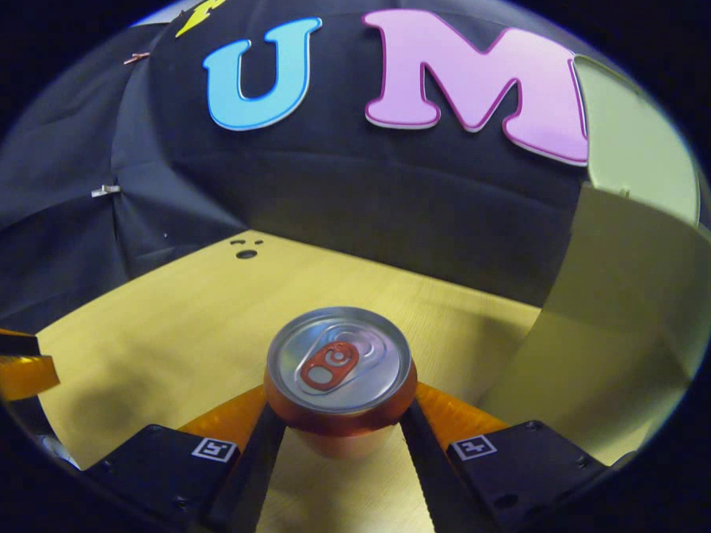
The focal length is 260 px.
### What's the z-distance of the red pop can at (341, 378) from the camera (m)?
0.083 m

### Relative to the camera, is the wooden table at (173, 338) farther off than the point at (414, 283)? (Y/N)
N

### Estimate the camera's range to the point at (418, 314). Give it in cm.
41.0 cm

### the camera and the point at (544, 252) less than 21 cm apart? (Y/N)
N

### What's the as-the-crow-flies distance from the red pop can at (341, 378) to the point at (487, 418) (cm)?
6.9 cm

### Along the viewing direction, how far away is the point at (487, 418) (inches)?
3.1 in

